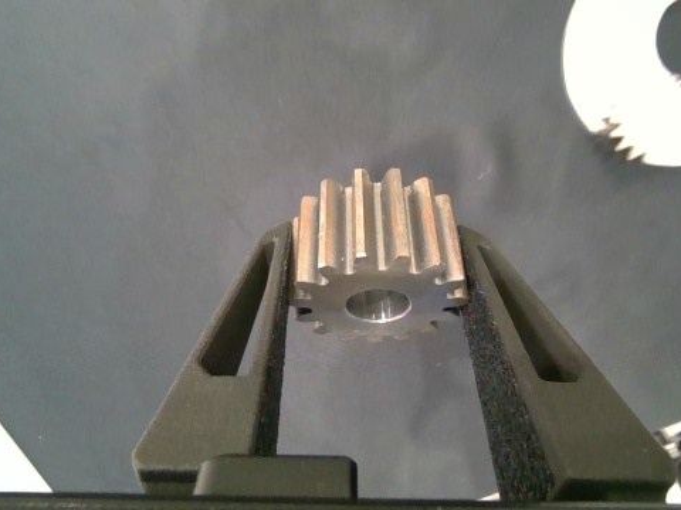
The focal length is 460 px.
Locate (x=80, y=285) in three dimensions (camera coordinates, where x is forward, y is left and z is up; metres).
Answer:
(0.342, 0.196, -0.023)

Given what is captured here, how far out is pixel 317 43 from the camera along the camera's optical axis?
28.7cm

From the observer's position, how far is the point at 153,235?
1.073ft

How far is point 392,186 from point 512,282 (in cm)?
3.5

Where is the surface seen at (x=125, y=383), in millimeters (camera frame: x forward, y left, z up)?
(357, 169, -101)

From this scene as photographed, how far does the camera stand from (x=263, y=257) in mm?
107

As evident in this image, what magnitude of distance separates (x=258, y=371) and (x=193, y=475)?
18mm

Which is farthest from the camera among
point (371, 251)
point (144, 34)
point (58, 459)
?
point (58, 459)

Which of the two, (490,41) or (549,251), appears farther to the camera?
(549,251)

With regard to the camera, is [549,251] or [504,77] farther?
[549,251]

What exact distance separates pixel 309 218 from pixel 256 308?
0.03 m

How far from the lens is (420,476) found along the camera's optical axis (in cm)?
35.2

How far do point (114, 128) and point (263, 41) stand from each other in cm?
11.9

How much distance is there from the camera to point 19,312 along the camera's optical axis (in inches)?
13.88

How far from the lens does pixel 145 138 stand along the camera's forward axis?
0.31 meters

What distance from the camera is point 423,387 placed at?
13.21 inches

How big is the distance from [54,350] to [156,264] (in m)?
0.12

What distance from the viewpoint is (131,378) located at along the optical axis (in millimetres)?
356

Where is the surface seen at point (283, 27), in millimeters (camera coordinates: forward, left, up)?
(286, 36, 143)

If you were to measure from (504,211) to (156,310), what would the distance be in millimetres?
256

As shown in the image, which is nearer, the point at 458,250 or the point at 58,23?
the point at 458,250

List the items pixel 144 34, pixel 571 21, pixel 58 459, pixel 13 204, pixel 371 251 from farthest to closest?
pixel 58 459
pixel 13 204
pixel 144 34
pixel 571 21
pixel 371 251

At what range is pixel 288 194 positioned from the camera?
31.1 cm
